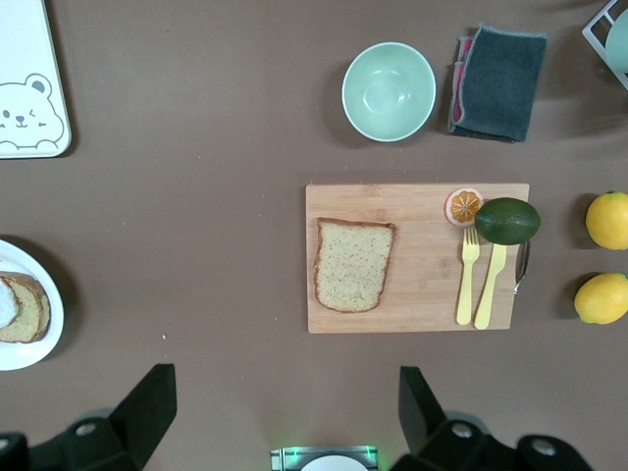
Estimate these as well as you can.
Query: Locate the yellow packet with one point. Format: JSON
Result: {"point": null}
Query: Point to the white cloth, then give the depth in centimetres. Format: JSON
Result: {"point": null, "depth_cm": null}
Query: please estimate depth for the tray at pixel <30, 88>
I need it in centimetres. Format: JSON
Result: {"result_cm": 51.8}
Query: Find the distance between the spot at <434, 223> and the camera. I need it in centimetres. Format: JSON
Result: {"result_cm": 56.6}
